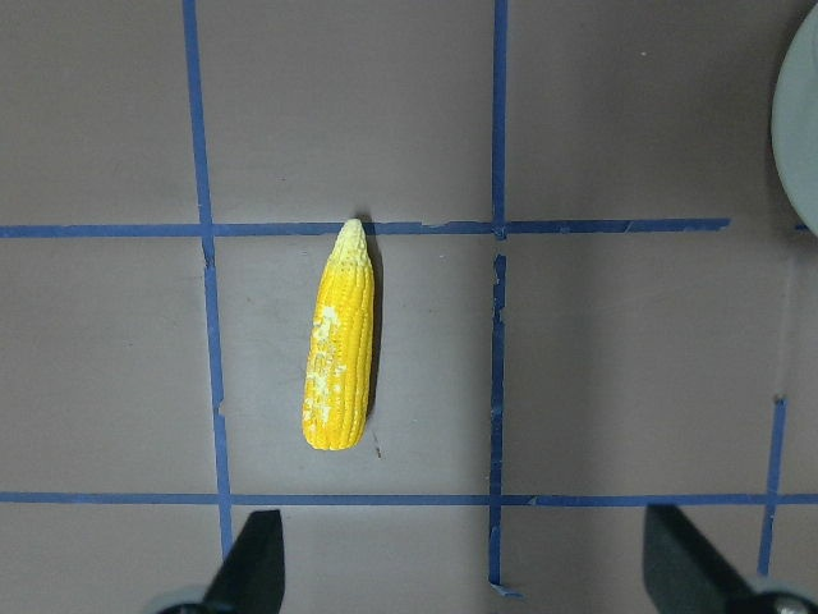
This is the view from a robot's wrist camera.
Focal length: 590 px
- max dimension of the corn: 19 cm
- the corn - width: 5 cm
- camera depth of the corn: 46 cm
